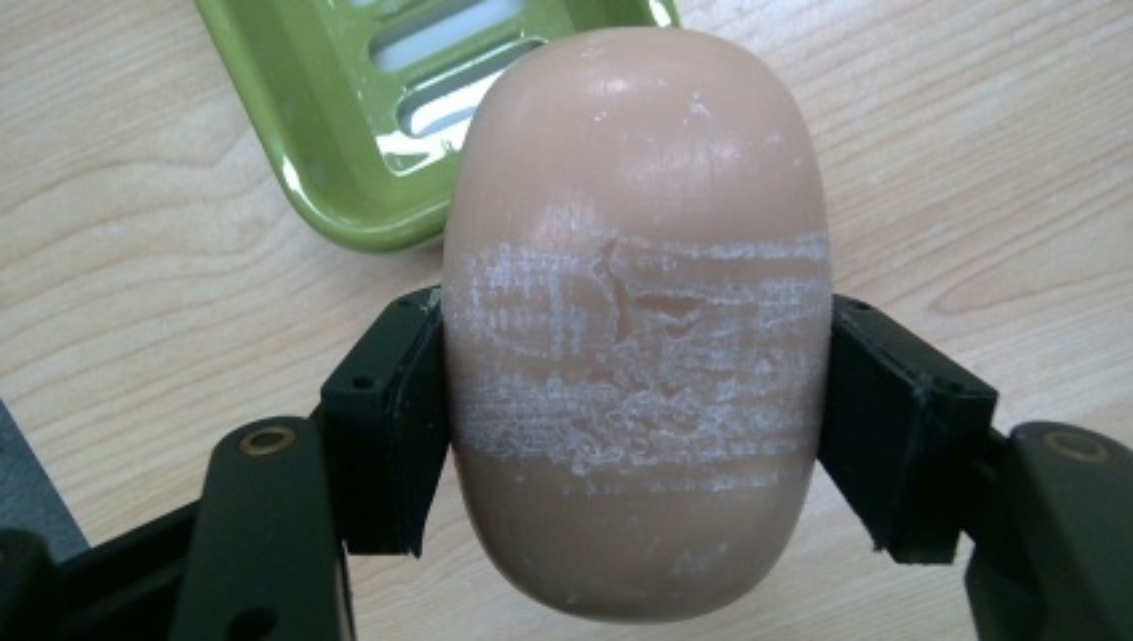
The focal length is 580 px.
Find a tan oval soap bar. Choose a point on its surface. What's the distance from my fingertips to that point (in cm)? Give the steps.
Where the fingertips would meet: at (616, 359), depth ~ 11.4 cm
Tan oval soap bar: at (639, 263), depth ~ 6.2 cm
Forward = object depth - fingertip depth = 6.2 - 11.4 = -5.2 cm
Right of the fingertips ~ -0.2 cm
Down from the fingertips ~ -1.4 cm
Straight-line distance = sqrt(forward**2 + right**2 + down**2) = sqrt((-5.2)**2 + (-0.2)**2 + (-1.4)**2) = 5.4 cm
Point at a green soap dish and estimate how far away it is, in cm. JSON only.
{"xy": [364, 73], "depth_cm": 15.0}
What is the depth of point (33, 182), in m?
0.163
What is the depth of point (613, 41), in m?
0.068
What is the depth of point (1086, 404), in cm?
16.6
